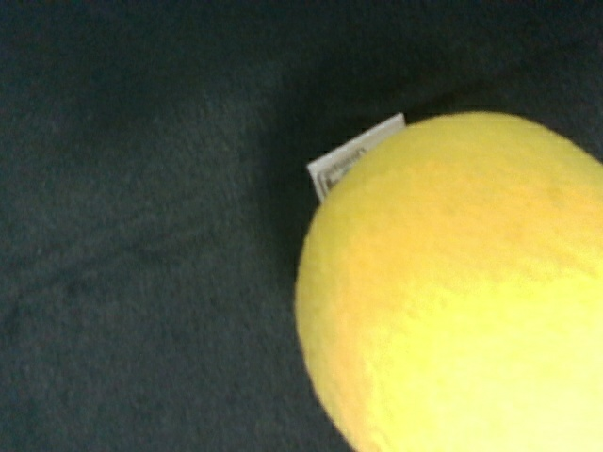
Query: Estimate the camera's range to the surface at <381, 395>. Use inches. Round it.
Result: 3 inches
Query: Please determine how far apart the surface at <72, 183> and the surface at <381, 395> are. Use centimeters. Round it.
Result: 10 centimeters
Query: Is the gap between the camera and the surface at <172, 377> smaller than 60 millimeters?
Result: No
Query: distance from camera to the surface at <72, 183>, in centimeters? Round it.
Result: 15 centimeters
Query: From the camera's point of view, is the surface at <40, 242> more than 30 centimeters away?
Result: No
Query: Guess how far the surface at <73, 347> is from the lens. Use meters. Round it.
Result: 0.15 meters
